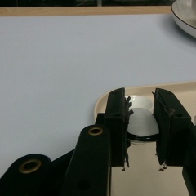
Of the spoon at pixel (140, 122) and the spot at (103, 48), the one nearer the lens is the spoon at pixel (140, 122).
Measured from the camera, the spot at (43, 85) sits behind the spot at (74, 131) by 1.9 in.
Looking at the spot at (161, 158) and the spot at (122, 91), the camera sits closer to the spot at (161, 158).
Along the camera's viewing axis, the spot at (8, 133) is 7.5 in out.
The picture puts the spot at (24, 133) at a depth of 7.5 in.
The spoon at pixel (140, 122) lies at a distance from the spot at (161, 158) of about 0.8 in.
